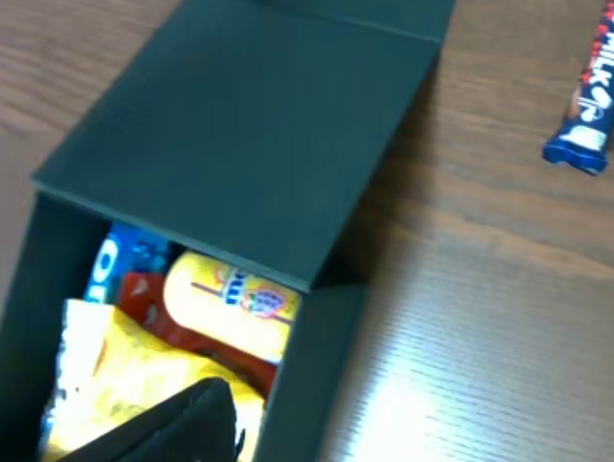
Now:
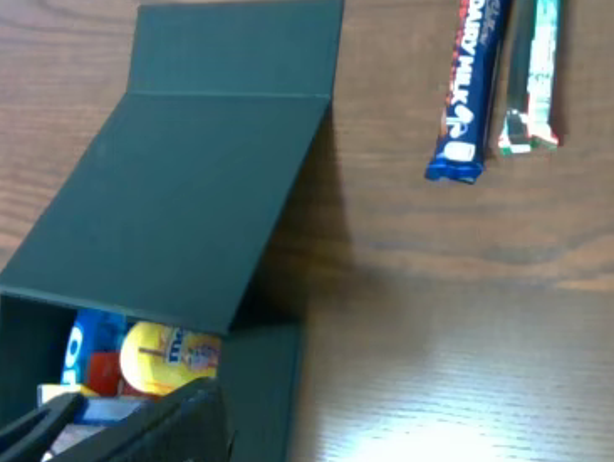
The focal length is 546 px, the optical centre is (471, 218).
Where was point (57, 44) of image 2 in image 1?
out of view
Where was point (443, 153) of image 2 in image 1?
[568, 135]
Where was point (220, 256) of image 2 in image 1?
[305, 201]
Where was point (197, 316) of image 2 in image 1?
[273, 265]
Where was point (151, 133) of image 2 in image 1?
[225, 39]
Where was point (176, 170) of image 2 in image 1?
[255, 89]
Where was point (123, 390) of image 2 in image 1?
[156, 317]
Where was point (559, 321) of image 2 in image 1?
out of view
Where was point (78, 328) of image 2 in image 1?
[112, 241]
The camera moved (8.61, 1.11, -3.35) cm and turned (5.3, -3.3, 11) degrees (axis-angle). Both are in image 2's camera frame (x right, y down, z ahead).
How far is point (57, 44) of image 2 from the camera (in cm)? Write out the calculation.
In image 1: out of view, so can't triangulate
Estimated depth ≈ 49.2 cm
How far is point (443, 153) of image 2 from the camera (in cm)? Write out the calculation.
In image 1: (568, 135)
Lens distortion: small
With the camera's turn undone = (568, 135) rotated by (-5.3, 3.3, -11) degrees = (586, 165)
Parallax in x = 586 - 443 = 143 px
Pixels from centre = 586 - 471 = 115 px
Depth = (focal length · move right - pixels from centre · move ahead) / parallax = (546 · 8.61 - 115 · (-3.35)) / 143 = (4701.06 - (-385.25)) / 143 = 5086.31 / 143 = 35.6 cm
